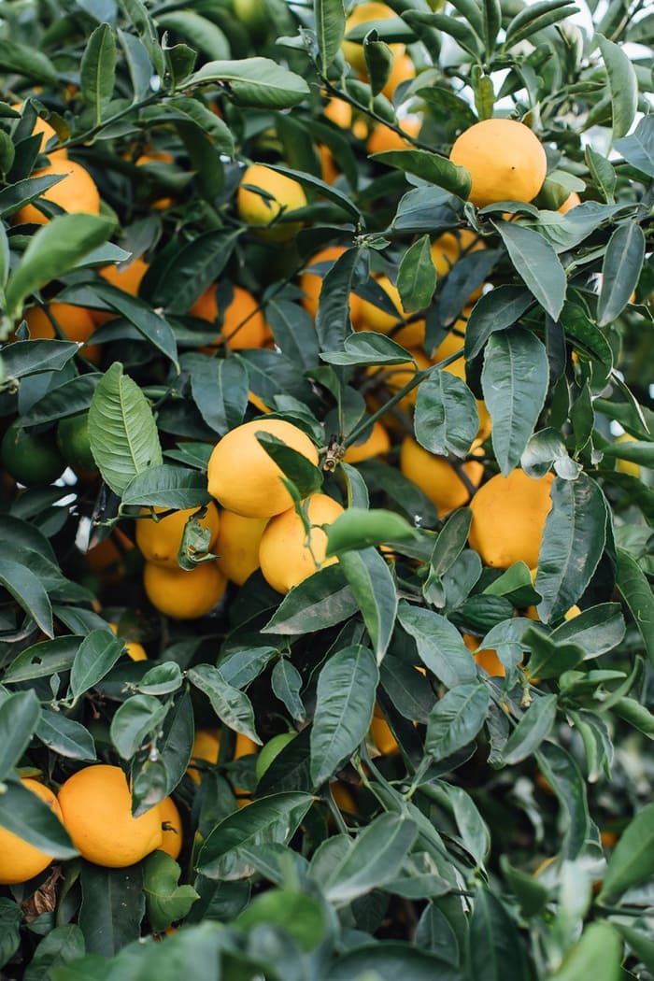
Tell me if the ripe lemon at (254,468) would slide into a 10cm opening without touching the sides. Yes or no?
Yes.
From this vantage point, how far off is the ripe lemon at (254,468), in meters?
0.839m.
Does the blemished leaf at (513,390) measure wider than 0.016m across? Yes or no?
Yes.
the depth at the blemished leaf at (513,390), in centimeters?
83.4cm.
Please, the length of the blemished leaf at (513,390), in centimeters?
8.8cm.
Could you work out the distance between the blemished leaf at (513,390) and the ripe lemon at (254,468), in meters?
0.162m.
